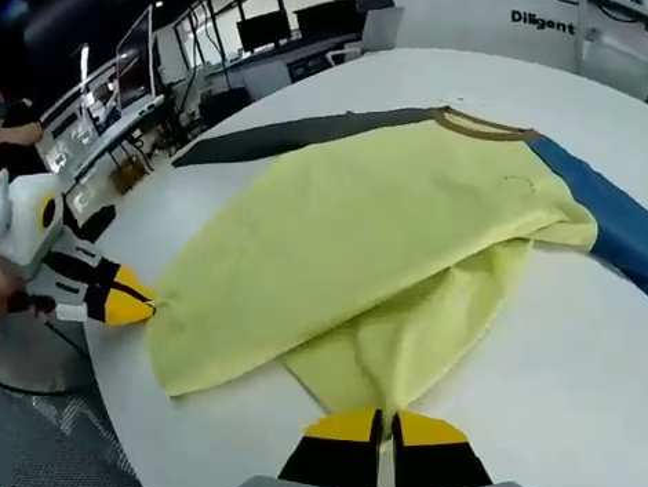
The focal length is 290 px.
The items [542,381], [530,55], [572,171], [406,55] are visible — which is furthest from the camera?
[530,55]

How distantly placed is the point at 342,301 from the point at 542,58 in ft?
8.622

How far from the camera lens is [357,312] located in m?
0.161

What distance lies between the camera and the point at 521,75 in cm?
49.2

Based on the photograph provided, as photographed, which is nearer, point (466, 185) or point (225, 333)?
point (225, 333)

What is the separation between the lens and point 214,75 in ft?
7.699

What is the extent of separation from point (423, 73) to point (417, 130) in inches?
13.61

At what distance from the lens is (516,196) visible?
0.631 feet

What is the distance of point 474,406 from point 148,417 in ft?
0.713

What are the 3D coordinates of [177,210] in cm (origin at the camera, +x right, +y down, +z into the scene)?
(-19.5, -4.7, 34.8)

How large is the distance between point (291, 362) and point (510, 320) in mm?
131

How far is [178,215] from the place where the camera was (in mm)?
336

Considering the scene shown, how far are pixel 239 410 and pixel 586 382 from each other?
0.202 m

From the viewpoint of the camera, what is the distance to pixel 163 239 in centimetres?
30.9

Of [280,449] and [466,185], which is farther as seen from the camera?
[466,185]

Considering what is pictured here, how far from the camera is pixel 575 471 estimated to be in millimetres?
66

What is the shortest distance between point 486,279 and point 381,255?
6.8 cm

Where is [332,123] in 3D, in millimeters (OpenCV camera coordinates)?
(7, -169, 386)

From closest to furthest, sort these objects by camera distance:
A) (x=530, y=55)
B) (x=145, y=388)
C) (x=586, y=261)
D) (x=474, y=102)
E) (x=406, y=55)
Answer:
1. (x=586, y=261)
2. (x=145, y=388)
3. (x=474, y=102)
4. (x=406, y=55)
5. (x=530, y=55)

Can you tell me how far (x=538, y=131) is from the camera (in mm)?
273

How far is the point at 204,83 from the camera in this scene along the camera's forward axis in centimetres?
251.6

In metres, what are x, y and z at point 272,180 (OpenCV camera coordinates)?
(-0.057, -0.069, 0.310)

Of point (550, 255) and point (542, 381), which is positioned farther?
point (550, 255)
